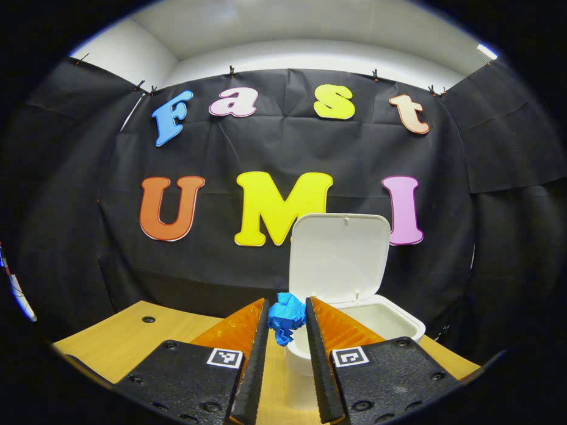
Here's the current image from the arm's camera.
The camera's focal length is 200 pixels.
1. Estimate depth: the point at (282, 335). Reply in plain English.
About 10.8 cm.
2. Which is nearer to us in this shot, the white bin at pixel (389, 320) or the blue crumpled paper at pixel (286, 321)? Reply in plain English.
The blue crumpled paper is in front.
3. camera to the point at (314, 348) distance pls
Reply in plain English.
Its depth is about 7.5 cm.
4. does the point at (281, 199) exceed 100 cm in distance from the camera
Yes or no?
No.
5. Need depth of the point at (232, 199) from the camera. Reply in plain English.
Somewhere near 68.2 cm.
